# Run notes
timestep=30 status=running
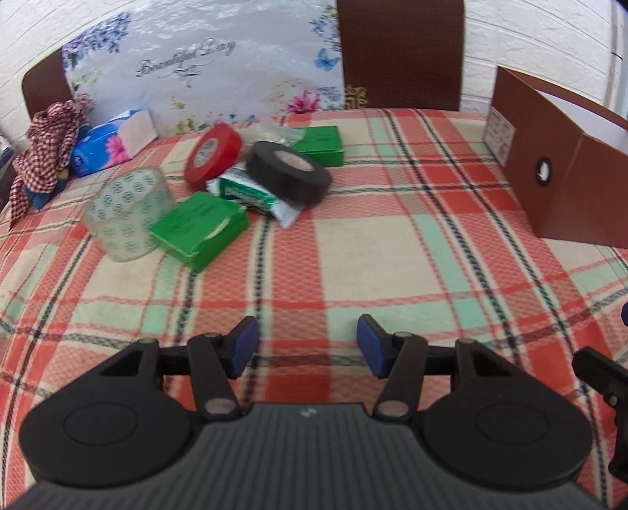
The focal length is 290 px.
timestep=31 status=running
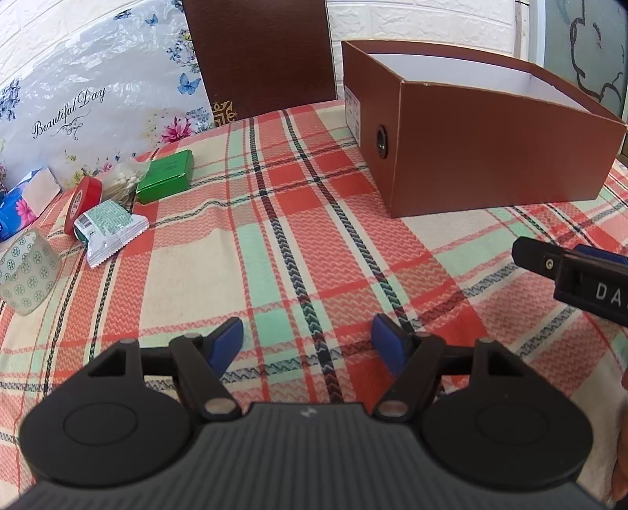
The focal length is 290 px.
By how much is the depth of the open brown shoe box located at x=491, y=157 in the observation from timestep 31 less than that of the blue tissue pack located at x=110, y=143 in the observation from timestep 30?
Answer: 172 mm
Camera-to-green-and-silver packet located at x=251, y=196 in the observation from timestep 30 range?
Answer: 225 mm
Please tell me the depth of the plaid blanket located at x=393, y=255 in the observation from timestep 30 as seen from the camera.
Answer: 198 mm
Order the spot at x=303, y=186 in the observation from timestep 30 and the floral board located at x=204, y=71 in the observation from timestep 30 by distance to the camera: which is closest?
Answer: The spot at x=303, y=186 in the observation from timestep 30
